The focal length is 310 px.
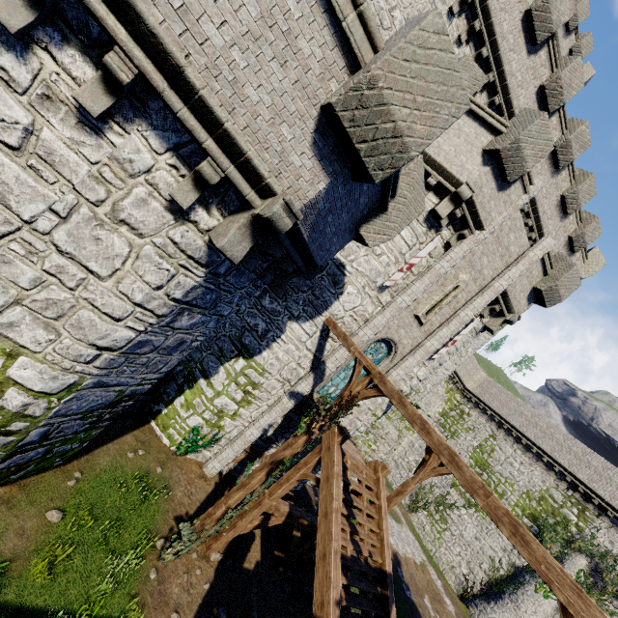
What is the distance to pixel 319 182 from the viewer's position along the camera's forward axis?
5.10m

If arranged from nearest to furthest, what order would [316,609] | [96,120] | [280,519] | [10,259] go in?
1. [96,120]
2. [10,259]
3. [316,609]
4. [280,519]

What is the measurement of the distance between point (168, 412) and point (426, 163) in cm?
1345

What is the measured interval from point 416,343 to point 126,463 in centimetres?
1174

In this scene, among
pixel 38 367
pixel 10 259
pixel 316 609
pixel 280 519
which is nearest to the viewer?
pixel 10 259

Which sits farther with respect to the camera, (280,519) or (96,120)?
(280,519)

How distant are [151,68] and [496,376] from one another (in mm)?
86609

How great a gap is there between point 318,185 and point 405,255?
292 inches

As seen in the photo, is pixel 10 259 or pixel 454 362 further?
pixel 454 362

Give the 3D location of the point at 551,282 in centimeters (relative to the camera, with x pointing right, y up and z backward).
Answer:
(1076, 118, -1370)

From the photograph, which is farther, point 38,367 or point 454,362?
point 454,362

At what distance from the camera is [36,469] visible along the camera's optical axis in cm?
721

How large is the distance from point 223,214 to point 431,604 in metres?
27.1

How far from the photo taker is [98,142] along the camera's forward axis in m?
4.30

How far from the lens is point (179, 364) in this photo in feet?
39.6

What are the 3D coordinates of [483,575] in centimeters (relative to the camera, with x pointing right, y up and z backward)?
(1414, -2158, -2506)

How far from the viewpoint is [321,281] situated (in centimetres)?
1165

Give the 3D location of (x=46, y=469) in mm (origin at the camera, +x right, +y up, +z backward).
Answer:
(-6453, -3957, -7605)

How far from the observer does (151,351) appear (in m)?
6.54

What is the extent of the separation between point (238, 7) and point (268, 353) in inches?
373

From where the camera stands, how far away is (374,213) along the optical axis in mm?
7559

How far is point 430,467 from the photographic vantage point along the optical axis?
11.6 metres

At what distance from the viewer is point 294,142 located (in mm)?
4715
